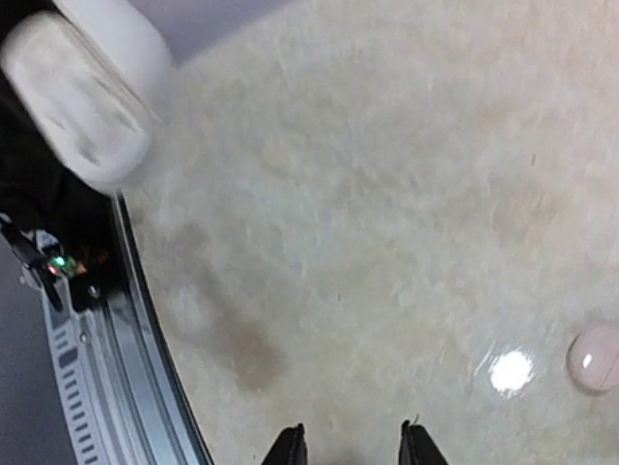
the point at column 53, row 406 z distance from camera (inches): 15
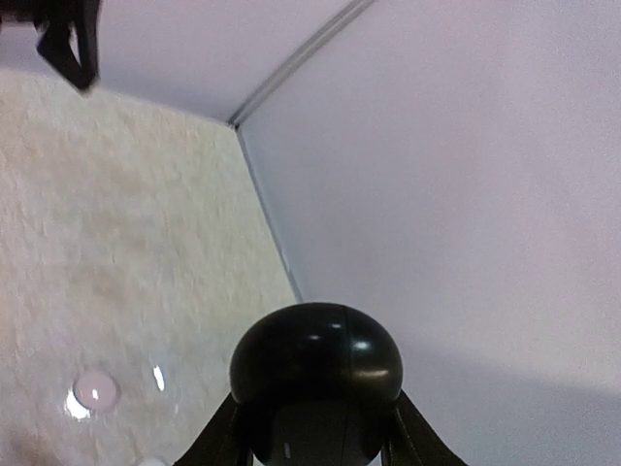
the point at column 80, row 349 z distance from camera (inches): 12
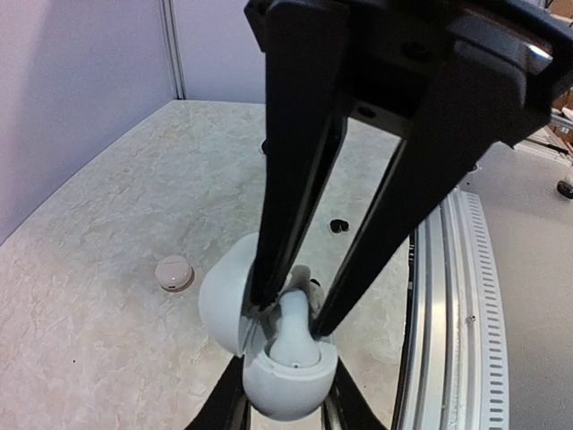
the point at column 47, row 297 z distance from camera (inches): 14
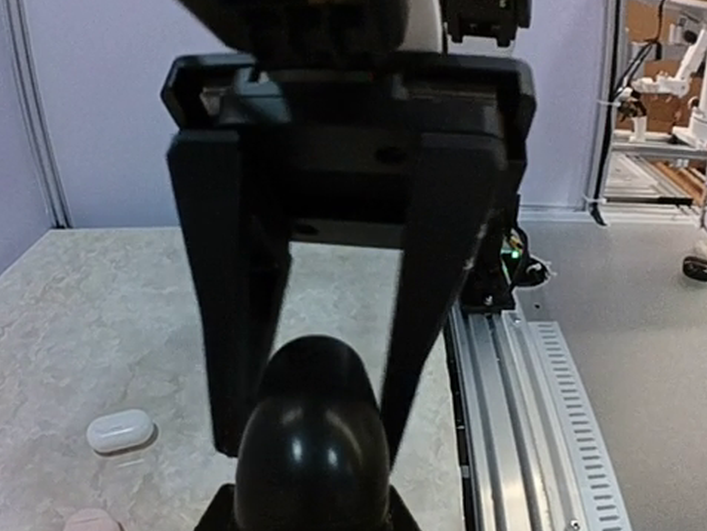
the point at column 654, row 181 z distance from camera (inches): 38
